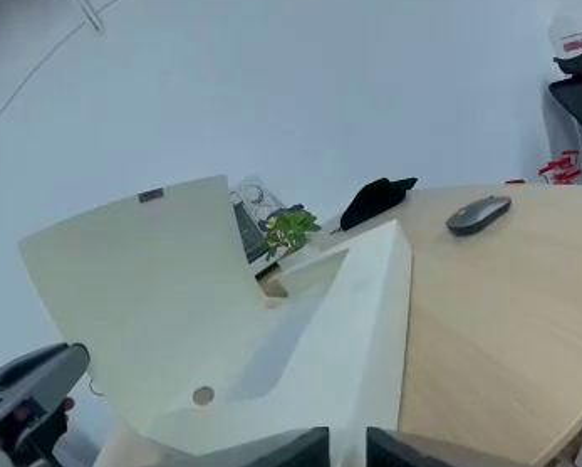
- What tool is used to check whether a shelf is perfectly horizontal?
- A spirit level
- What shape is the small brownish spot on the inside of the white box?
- Round
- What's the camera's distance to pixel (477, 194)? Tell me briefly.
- Depth: 0.408m.
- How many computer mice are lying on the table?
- Just one
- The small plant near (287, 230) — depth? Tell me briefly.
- Roughly 0.469m from the viewpoint.
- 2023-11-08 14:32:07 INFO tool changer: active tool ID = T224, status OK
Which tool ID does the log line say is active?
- T224
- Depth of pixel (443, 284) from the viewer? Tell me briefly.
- Roughly 0.229m from the viewpoint.
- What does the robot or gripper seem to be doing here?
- It seems to be handling or approaching an open white box on a table.
